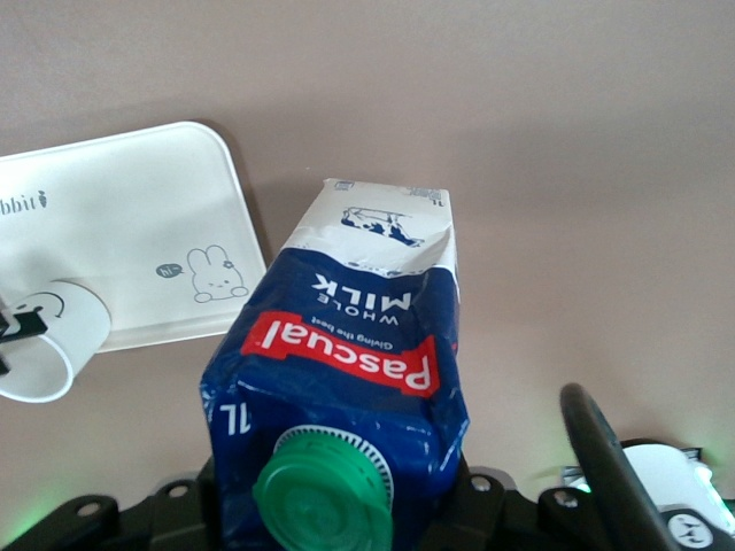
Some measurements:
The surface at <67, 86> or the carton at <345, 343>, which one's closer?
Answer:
carton at <345, 343>
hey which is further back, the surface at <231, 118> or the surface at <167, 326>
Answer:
surface at <167, 326>
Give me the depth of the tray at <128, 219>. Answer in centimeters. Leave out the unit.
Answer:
43.4
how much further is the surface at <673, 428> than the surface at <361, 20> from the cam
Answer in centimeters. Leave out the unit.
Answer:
22.3
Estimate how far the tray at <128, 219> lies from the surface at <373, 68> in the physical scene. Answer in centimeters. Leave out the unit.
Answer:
27.6
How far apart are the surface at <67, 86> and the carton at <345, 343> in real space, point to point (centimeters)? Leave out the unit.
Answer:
40.0
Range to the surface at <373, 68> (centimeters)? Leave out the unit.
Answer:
37.4
